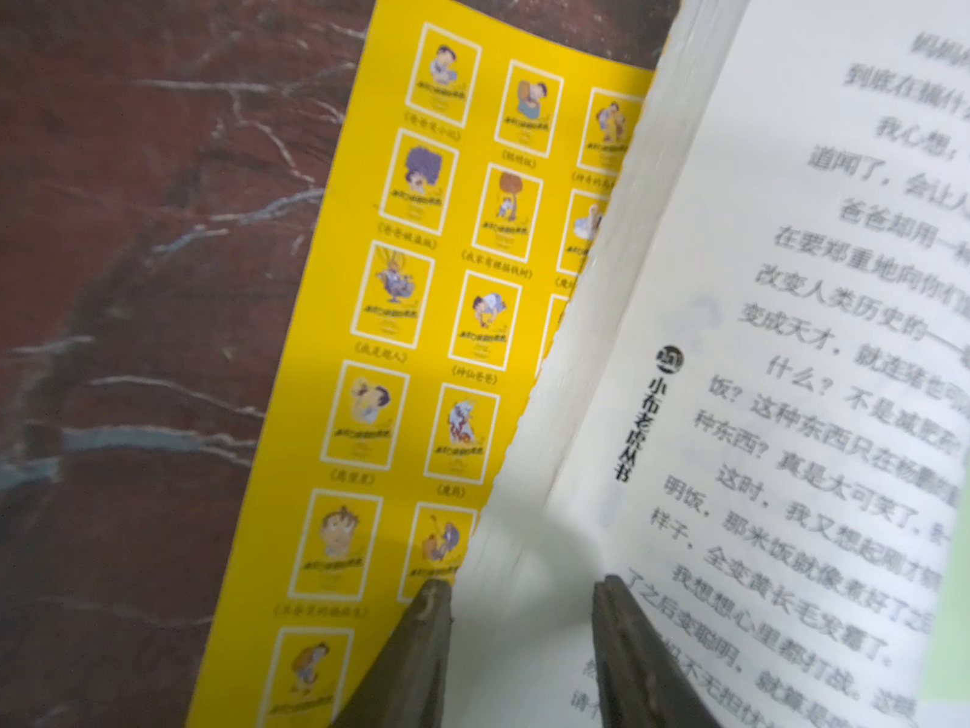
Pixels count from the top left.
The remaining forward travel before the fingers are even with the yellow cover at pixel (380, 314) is 28 mm.
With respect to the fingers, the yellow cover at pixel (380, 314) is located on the left.
